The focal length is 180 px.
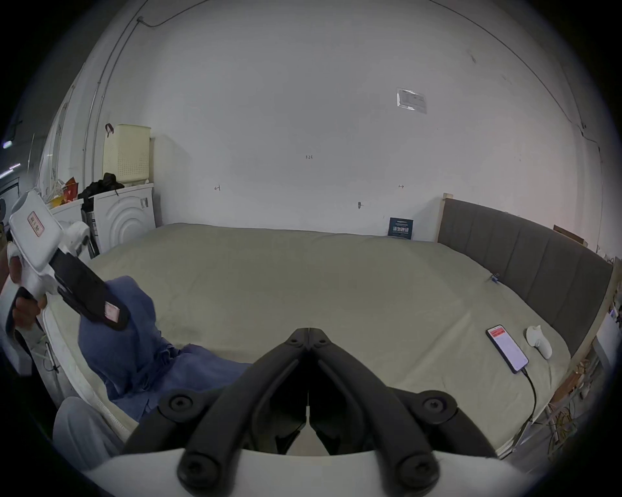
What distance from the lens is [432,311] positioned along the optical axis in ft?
1.35

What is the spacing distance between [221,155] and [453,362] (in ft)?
4.92

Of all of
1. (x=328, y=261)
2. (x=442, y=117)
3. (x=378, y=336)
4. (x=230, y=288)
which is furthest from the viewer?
(x=442, y=117)

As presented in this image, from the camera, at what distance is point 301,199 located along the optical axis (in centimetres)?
114.0

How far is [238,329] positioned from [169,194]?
142.7 cm

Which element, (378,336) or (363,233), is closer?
(378,336)

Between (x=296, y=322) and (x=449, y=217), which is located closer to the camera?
(x=296, y=322)

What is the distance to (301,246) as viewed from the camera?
85.6cm

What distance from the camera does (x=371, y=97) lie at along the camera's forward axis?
87.9 centimetres

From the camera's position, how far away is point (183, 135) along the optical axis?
1009 millimetres

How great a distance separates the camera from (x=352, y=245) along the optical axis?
90.3cm

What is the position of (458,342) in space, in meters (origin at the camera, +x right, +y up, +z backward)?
(0.341, -0.217, -0.300)

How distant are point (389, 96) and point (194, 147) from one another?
4.599 ft

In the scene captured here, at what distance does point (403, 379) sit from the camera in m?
0.25

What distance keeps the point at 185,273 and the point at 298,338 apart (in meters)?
0.61

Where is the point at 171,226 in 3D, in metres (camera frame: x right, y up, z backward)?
(-1.021, 0.165, -1.089)

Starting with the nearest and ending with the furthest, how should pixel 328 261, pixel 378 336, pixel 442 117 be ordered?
1. pixel 378 336
2. pixel 328 261
3. pixel 442 117

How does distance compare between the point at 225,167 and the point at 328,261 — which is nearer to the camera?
the point at 328,261

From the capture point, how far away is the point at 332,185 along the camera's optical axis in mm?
1098

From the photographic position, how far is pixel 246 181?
1117 millimetres

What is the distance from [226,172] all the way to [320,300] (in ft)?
3.57

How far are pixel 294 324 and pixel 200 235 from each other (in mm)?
865

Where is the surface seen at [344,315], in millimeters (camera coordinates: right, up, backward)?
(78, -159, -412)
